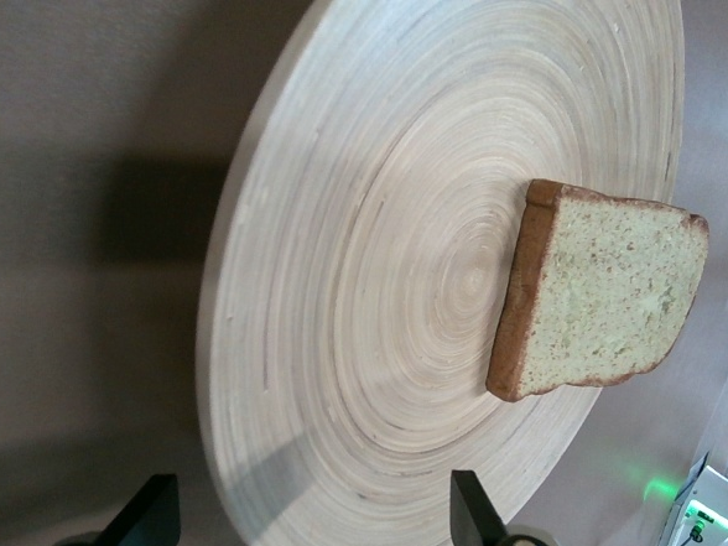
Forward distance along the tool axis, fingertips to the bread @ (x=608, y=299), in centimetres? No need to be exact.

Looks like 11 cm.

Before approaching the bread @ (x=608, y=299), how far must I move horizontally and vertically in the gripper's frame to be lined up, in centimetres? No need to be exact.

Move 16 cm to the right and 5 cm up.

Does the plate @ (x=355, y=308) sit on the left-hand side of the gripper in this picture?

Nope

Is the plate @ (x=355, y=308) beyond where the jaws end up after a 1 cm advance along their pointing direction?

Yep

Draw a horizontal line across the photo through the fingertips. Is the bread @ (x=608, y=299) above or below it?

The bread @ (x=608, y=299) appears above the fingertips in the photo.

